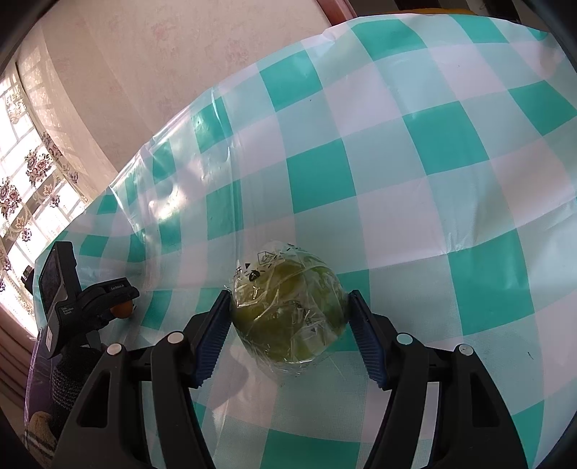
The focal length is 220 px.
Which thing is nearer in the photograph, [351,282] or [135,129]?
[351,282]

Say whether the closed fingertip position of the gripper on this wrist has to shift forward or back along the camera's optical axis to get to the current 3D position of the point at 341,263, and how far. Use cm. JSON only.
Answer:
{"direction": "forward", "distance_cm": 3.1}

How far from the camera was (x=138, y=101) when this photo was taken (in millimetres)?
612

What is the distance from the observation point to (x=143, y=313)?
25.6 cm

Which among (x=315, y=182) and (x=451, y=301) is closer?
(x=451, y=301)

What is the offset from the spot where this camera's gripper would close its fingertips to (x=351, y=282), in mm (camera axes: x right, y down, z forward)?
(42, -7, 21)

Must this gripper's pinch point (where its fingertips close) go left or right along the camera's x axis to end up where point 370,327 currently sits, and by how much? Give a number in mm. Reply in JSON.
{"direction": "right", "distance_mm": 32}

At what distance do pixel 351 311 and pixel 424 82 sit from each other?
188 millimetres

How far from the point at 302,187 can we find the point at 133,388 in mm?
184

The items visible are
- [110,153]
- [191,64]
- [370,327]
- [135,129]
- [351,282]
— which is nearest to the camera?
[370,327]

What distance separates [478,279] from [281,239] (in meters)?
0.158

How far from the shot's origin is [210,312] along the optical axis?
9.1 cm

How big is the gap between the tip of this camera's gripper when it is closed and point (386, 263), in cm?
7.0

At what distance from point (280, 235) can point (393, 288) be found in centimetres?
10.5

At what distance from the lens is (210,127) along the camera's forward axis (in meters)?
0.241

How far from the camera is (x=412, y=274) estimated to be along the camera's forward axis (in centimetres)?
12.9

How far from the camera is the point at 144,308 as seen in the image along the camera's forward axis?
0.859 ft

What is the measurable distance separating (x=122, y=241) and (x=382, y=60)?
48.7 cm

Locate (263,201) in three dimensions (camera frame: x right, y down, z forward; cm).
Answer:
(-2.6, -3.7, 21.1)

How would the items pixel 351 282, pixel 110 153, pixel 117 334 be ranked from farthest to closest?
pixel 110 153, pixel 117 334, pixel 351 282

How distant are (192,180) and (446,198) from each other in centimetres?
28.2

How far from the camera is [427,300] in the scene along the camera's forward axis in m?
0.115

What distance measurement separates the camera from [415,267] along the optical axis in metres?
0.131

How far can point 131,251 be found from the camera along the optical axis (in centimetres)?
34.1

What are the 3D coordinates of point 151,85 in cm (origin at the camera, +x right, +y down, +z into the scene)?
(-51.8, -57.6, 55.5)

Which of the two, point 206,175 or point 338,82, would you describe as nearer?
point 338,82

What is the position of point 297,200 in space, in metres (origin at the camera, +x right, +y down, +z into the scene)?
(0.006, -0.034, 0.192)
